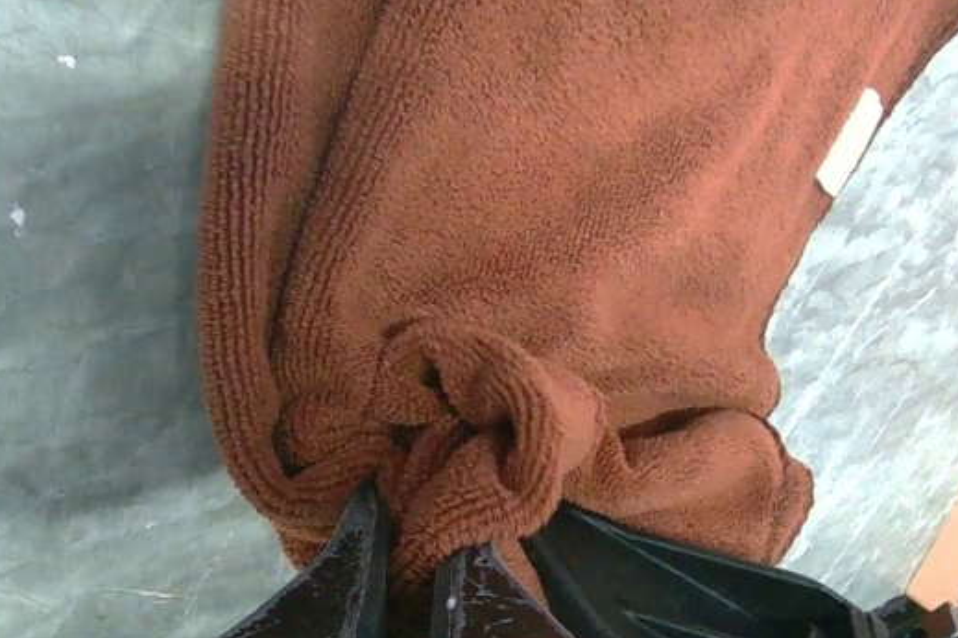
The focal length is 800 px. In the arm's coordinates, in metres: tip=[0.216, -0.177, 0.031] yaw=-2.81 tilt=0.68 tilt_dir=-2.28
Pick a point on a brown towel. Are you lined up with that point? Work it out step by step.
Brown towel: pixel (514, 200)
Going straight down, the gripper lands at: (356, 434)
Error right in the image ≈ 0.030 m
Error up in the image ≈ 0.049 m
Image right, in the arm's axes = (cos(yaw), sin(yaw)) = (cos(-2.81), sin(-2.81)) = (-0.946, -0.326)
Image up, in the arm's axes = (-sin(yaw), cos(yaw)) = (0.326, -0.946)
Move = error right × image right + error up × image up = 0.030 × (-0.946, -0.326) + 0.049 × (0.326, -0.946) = (-0.012, -0.056) m
Target = tip + move = (0.216, -0.177) + (-0.012, -0.056) = (0.204, -0.233) m
Length of the move = √((-0.012)² + (-0.056)²) = 0.057 m
Lined up (within 0.02 m)? 0.057 ≥ 0.02, so no
